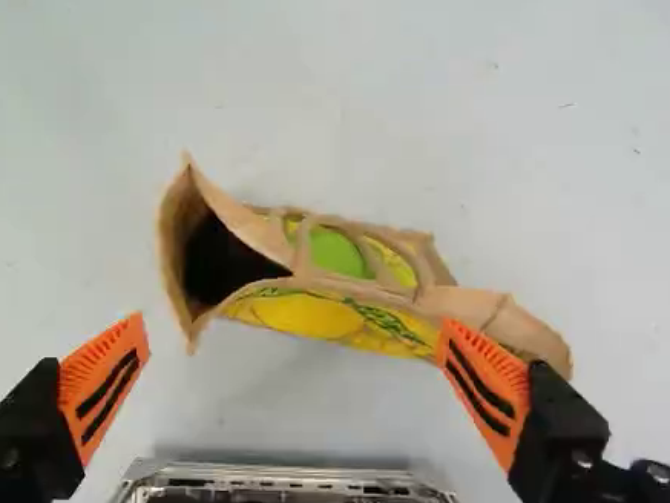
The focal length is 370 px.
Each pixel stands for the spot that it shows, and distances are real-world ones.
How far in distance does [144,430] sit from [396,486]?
473 millimetres

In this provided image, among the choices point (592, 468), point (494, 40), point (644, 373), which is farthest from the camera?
point (644, 373)

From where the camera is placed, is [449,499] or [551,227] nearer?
[449,499]

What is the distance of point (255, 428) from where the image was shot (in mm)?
694

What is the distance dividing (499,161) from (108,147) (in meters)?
0.727

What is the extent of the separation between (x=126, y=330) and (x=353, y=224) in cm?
54.2

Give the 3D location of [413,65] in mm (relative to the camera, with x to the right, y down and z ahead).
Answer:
(141, -344, 691)

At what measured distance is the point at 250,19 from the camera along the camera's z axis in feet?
2.133

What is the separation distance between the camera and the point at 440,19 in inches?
27.31

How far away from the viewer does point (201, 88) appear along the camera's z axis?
64.5 cm

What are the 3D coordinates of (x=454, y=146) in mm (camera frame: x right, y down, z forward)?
(218, -196, 709)

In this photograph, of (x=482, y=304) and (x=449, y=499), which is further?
(x=449, y=499)

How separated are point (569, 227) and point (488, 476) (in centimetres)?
50.6

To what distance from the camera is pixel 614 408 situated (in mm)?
780

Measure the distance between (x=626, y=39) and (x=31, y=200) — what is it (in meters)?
1.157

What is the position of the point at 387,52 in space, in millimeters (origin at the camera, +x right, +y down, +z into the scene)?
(93, -365, 684)

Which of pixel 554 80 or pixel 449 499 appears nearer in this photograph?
pixel 449 499

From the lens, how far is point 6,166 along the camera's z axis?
60.8 cm

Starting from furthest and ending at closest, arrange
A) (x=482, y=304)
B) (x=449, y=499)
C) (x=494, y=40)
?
1. (x=494, y=40)
2. (x=449, y=499)
3. (x=482, y=304)

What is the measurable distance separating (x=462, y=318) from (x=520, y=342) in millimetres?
91

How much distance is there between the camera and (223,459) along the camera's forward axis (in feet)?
2.263

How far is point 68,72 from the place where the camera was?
2.014 feet

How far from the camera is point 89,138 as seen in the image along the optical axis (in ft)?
2.049
